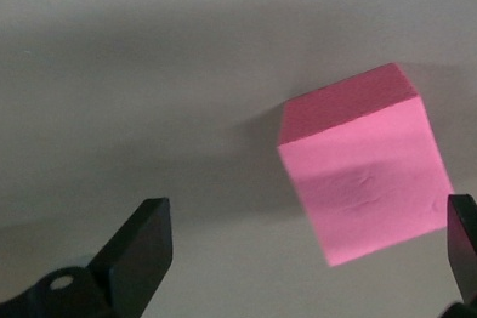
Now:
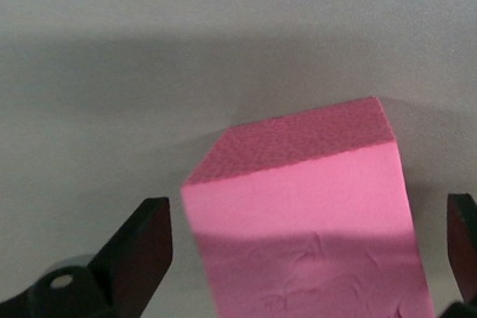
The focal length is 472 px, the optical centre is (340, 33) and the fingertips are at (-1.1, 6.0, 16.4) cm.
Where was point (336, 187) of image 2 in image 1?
[382, 132]
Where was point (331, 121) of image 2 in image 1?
[368, 86]
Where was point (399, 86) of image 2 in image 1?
[411, 52]
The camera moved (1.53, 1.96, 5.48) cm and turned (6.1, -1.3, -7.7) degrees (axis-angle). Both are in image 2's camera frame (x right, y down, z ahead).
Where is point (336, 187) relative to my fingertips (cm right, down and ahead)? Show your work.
Match in image 1: (382, 132)
Lens distortion: small
Corrected for the turn = (382, 132) rotated by (-6.1, 1.3, 7.7) degrees = (377, 192)
Disparity in x = 377 - 336 = 41 px
Pixels from centre = 377 - 340 = 37 px
Depth = (focal length × move right - pixels from centre × move ahead) / disparity = (472 × 1.53 - 37 × 5.48) / 41 = (722.16 - 202.76) / 41 = 519.4 / 41 = 12.7 cm
Right of the camera = (x - centre x) × depth / focal length = (336 - 340) × 12.7 / 472 = -0.1 cm
Down from the camera = (y - centre y) × depth / focal length = (187 - 33) × 12.7 / 472 = 4.1 cm
Offset = (right, down, depth) - fingertips = (-0.1, 4.1, 12.7) - (-1.1, 6.0, 16.4) = (1.0, -1.9, -3.7) cm
Would closing now pinch that exact spot? no
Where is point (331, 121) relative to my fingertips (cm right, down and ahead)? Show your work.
Match in image 1: (368, 86)
Lens distortion: small
Corrected for the turn = (368, 86) rotated by (-6.1, 1.3, 7.7) degrees = (368, 142)
Disparity in x = 368 - 331 = 37 px
Pixels from centre = 368 - 340 = 28 px
Depth = (focal length × move right - pixels from centre × move ahead) / disparity = (472 × 1.53 - 28 × 5.48) / 37 = (722.16 - 153.44) / 37 = 568.72 / 37 = 15.4 cm
Right of the camera = (x - centre x) × depth / focal length = (331 - 340) × 15.4 / 472 = -0.3 cm
Down from the camera = (y - centre y) × depth / focal length = (121 - 33) × 15.4 / 472 = 2.9 cm
Offset = (right, down, depth) - fingertips = (-0.3, 2.9, 15.4) - (-1.1, 6.0, 16.4) = (0.8, -3.1, -1.0) cm
Would closing now pinch that exact spot? no
